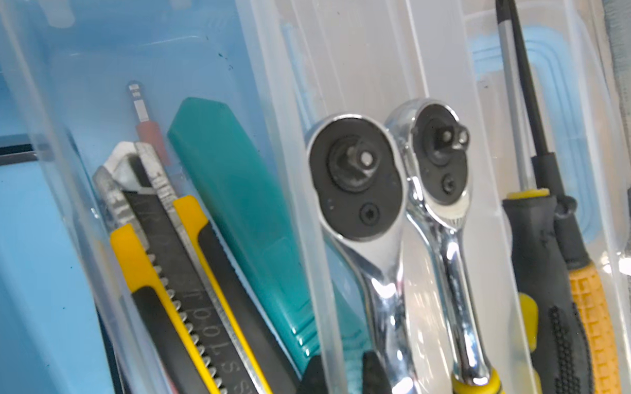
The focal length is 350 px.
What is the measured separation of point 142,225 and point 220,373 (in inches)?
2.08

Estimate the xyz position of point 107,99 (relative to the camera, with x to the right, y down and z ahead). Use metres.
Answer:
(-0.107, -0.048, 0.188)

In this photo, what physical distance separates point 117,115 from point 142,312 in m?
0.115

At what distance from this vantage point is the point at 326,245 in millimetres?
106

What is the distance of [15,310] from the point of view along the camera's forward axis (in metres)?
0.185

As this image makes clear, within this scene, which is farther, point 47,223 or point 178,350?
point 47,223

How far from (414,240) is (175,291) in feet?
0.270

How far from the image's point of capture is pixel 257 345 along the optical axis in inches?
4.87

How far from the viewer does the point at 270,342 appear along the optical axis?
126mm

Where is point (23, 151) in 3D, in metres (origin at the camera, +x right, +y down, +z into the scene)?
(-0.142, -0.021, 0.182)

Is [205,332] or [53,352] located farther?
[53,352]

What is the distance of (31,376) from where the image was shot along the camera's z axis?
0.188 m

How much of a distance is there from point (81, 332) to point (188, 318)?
115 mm

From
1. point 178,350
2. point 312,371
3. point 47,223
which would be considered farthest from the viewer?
point 47,223

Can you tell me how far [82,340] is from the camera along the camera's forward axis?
0.196m

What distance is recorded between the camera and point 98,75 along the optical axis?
18.6 cm

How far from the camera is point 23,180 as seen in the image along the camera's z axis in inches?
7.24
